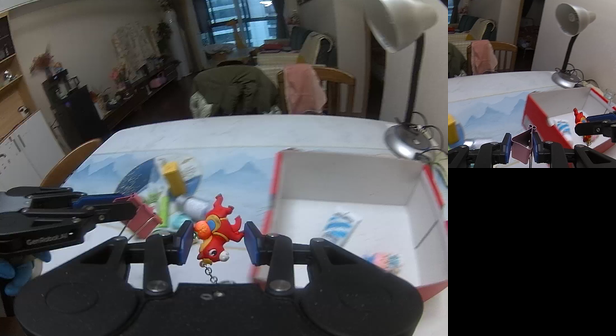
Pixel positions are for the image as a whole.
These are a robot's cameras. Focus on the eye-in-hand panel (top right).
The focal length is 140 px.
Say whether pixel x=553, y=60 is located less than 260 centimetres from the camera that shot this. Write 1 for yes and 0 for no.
1

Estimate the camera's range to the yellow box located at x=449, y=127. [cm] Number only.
28.3

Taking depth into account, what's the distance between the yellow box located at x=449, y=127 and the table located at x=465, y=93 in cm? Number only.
25.4

